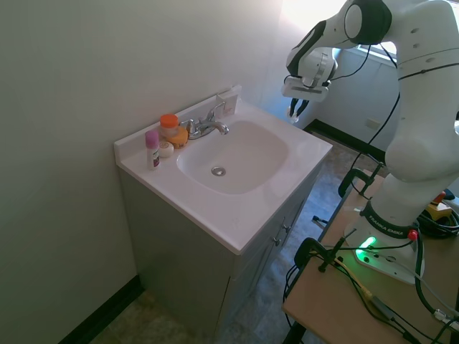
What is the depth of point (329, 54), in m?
1.010
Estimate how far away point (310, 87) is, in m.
1.163
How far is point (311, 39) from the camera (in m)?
0.885
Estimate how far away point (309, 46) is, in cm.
90.0
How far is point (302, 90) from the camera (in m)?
1.186
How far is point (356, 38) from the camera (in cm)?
79.5
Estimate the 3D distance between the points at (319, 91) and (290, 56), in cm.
25.9
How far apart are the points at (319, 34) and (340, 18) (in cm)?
7.1
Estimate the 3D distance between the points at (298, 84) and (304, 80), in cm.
3.1
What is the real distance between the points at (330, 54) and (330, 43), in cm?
17.1
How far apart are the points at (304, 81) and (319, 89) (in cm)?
9.3
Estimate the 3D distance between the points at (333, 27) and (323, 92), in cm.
40.0
